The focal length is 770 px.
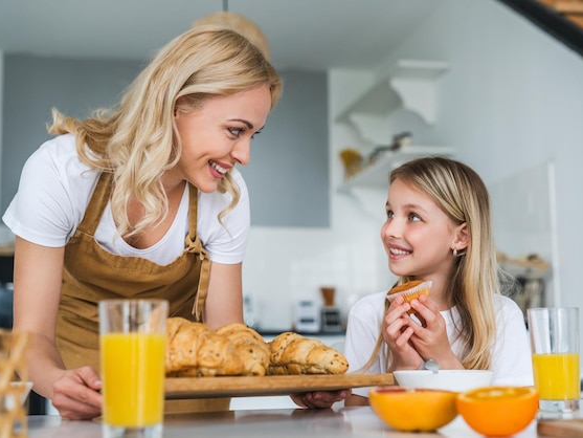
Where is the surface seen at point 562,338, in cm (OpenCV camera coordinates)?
(37, 16, 105)

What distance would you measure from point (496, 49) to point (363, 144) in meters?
1.81

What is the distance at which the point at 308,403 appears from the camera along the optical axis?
122 cm

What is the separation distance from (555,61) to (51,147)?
2313 mm

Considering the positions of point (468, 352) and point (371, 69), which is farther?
point (371, 69)

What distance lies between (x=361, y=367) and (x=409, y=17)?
10.9 feet

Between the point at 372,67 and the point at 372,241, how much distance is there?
124 centimetres

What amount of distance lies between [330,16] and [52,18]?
167 centimetres

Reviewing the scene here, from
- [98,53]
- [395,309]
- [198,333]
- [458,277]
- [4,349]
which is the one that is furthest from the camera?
[98,53]

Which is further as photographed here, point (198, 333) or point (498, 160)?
point (498, 160)

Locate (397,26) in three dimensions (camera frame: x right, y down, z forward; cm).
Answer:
(66, -120, 482)

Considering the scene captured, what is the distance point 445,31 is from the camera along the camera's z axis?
4425mm

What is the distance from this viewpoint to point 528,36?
3.39 meters

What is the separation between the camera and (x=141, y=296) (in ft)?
5.84

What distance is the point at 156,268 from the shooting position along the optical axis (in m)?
1.69

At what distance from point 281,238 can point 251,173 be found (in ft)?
1.60

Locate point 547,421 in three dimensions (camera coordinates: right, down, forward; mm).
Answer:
(296, 233, 893)

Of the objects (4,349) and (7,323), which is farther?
(7,323)

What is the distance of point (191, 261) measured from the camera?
5.72ft

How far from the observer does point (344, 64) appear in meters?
5.45

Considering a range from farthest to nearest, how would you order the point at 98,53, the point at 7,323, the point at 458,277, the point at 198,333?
the point at 98,53 > the point at 7,323 > the point at 458,277 > the point at 198,333

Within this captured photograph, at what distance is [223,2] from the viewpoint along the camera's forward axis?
4452 millimetres

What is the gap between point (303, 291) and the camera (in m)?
5.25
